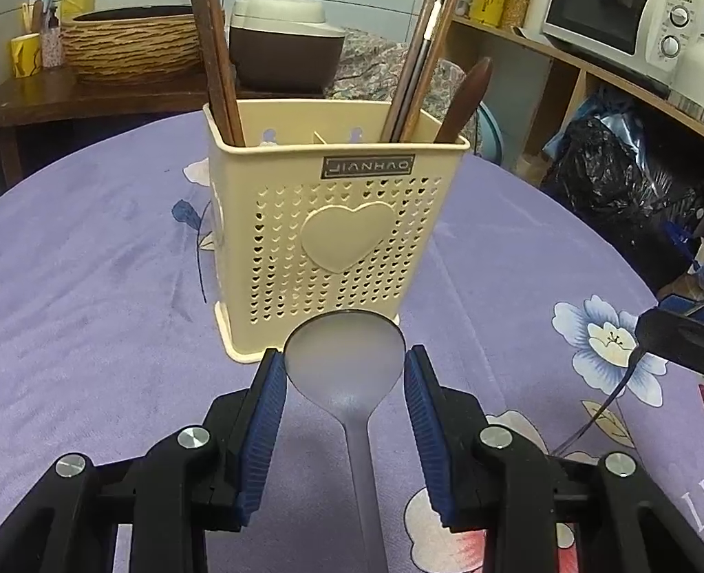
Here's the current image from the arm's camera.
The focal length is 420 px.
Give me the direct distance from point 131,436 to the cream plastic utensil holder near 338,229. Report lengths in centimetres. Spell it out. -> Seventeen centimetres
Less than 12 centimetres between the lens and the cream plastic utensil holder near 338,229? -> No
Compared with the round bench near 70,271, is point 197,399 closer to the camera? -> Yes
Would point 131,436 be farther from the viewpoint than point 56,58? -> No
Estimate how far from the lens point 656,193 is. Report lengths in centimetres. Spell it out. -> Sixty-four centimetres
